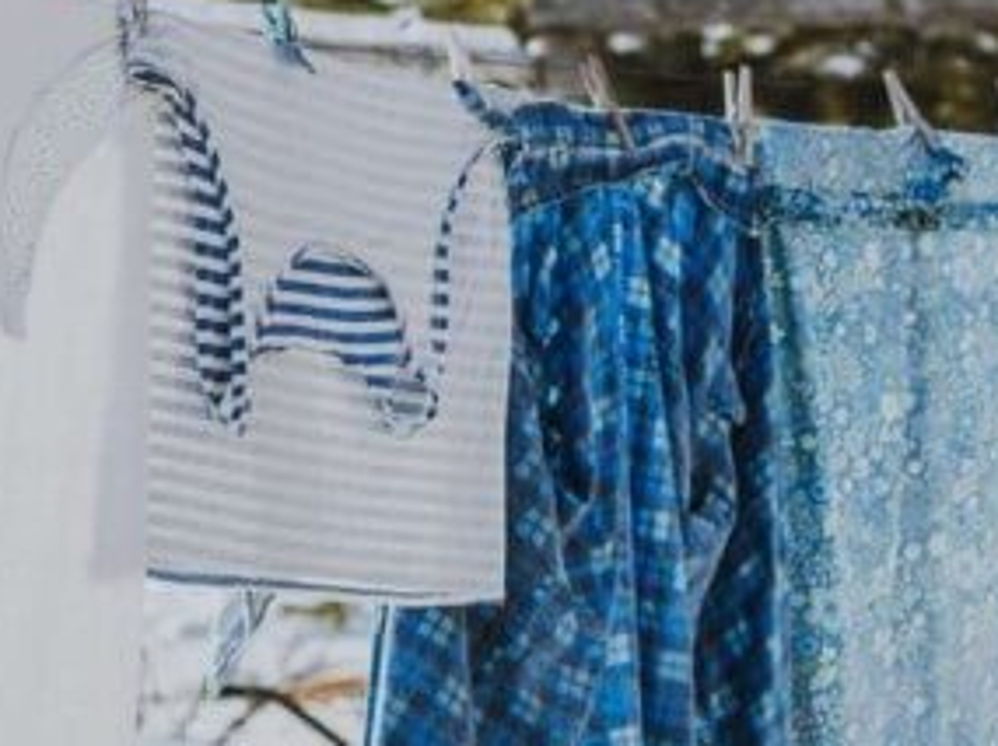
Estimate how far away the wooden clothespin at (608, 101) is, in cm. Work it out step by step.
Edge pixels: (585, 54), (629, 149)
True size ≈ 13.3 cm
Apparent size = sqrt((629 - 585)^2 + (149 - 54)^2) = 105 px
Focal length ≈ 2670 px
Distance = focal length * true size / apparent size = 2670 * 13.3 / 105 = 338.2 cm
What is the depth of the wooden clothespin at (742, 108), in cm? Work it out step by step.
Edge pixels: (735, 65), (751, 166)
True size ≈ 13.0 cm
Apparent size = sqrt((751 - 735)^2 + (166 - 65)^2) = 102 px
Distance = focal length * true size / apparent size = 2670 * 13.0 / 102 = 340.3 cm
